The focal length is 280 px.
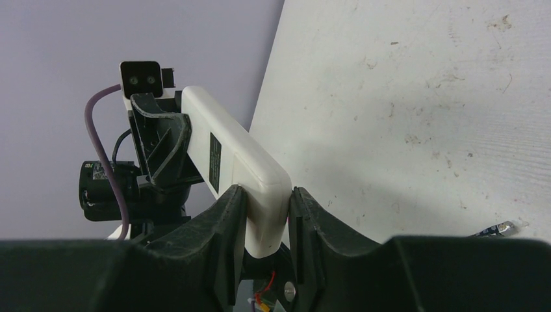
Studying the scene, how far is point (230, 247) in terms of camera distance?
0.085 meters

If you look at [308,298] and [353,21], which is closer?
[308,298]

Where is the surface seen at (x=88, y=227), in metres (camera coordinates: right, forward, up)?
(-0.424, 0.638, -0.165)

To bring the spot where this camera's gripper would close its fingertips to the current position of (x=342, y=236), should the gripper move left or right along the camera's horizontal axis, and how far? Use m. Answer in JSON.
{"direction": "right", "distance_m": 0.022}

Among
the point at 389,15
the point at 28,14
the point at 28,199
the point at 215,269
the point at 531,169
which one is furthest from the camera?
the point at 28,199

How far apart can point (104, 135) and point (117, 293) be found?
2.229 ft

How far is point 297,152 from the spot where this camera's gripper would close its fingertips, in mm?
378

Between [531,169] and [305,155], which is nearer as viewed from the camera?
[531,169]

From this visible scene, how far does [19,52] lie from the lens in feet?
1.695

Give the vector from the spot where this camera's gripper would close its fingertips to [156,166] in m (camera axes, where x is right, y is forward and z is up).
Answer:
(-0.102, 0.102, 0.008)

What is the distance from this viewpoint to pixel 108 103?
598mm

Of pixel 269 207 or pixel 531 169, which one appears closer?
pixel 269 207

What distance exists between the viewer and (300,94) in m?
0.553

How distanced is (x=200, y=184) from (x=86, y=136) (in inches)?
10.90

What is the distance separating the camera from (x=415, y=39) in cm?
34.5

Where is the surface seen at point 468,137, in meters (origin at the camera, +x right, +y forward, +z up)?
(0.189, 0.270, 0.017)

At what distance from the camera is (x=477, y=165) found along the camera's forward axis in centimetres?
25.8

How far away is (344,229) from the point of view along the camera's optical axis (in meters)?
0.086

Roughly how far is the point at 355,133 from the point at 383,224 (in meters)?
0.133

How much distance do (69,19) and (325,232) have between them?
0.674 meters

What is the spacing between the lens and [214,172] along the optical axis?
176 millimetres

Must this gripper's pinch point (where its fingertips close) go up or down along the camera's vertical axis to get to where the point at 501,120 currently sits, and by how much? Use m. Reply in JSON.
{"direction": "up", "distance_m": 0.049}

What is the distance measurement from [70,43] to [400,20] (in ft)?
1.951

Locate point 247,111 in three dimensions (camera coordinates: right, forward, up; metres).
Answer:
(-0.069, 0.744, 0.116)

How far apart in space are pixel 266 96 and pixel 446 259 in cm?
67.0

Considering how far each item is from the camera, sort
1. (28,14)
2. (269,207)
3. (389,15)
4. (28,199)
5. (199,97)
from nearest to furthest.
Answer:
(269,207), (199,97), (389,15), (28,14), (28,199)

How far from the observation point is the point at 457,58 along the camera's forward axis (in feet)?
0.966
